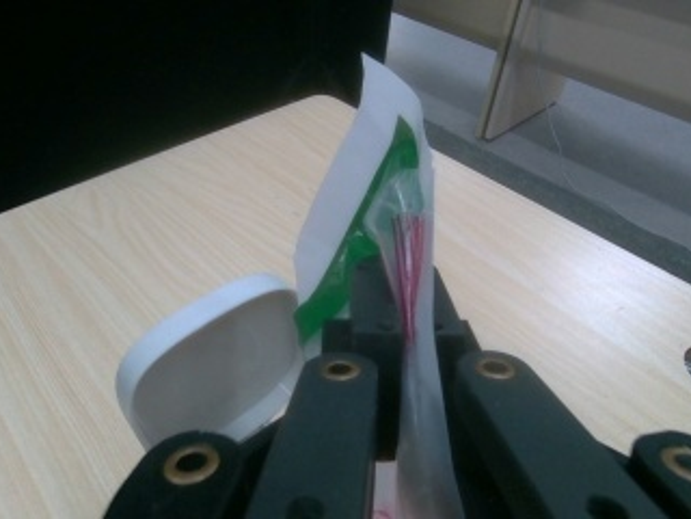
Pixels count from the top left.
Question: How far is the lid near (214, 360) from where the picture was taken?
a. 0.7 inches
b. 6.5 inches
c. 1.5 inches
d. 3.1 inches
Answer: b

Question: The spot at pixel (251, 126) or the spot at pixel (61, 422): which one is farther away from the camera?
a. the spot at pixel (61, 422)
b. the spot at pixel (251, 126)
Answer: b

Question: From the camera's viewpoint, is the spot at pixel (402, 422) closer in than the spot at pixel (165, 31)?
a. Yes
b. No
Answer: a

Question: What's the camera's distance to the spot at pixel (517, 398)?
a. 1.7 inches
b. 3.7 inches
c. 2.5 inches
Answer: c

